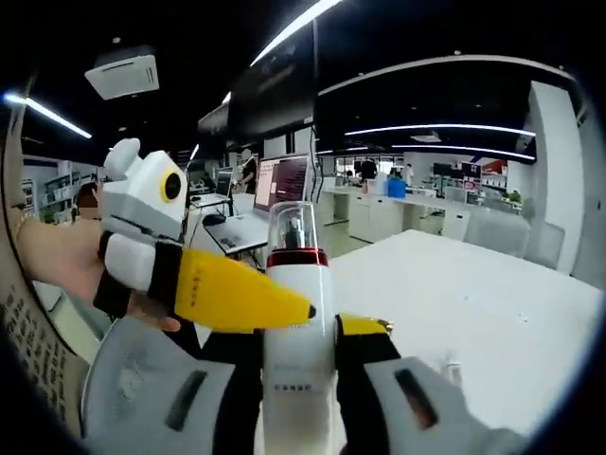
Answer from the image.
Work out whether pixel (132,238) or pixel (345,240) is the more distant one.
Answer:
pixel (345,240)
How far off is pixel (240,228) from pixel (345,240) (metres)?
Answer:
2.628
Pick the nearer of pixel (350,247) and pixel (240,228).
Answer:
pixel (240,228)
